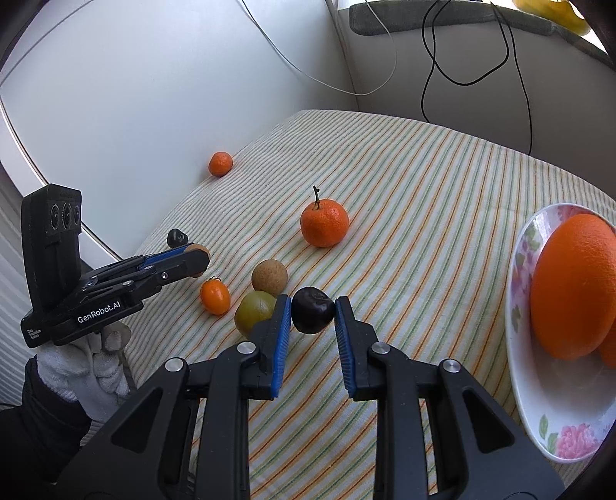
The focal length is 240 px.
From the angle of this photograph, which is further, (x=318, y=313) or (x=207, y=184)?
(x=207, y=184)

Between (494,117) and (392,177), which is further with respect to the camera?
(494,117)

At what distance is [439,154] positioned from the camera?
208 millimetres

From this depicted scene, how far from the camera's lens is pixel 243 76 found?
12.27 inches

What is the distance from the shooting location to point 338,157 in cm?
25.7

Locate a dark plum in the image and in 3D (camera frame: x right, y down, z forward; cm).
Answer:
[313,315], at (0.2, 3.5, 11.2)

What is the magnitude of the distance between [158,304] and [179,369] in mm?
180

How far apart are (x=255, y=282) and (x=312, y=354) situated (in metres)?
0.063

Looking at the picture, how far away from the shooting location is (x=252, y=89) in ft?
1.096

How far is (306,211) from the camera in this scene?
0.587 feet

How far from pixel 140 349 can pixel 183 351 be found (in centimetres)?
6.9

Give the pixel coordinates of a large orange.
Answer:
[574,285]

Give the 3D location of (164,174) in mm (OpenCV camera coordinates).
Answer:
(-217, -103, 297)

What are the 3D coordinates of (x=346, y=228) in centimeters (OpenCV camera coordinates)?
(2.8, -1.2, 17.7)

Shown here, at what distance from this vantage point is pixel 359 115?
31.2cm

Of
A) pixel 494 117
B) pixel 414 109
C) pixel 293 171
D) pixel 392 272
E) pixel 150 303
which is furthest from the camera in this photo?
pixel 414 109

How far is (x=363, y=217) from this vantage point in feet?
0.629

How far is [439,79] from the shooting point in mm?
321

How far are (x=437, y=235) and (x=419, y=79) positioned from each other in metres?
0.394
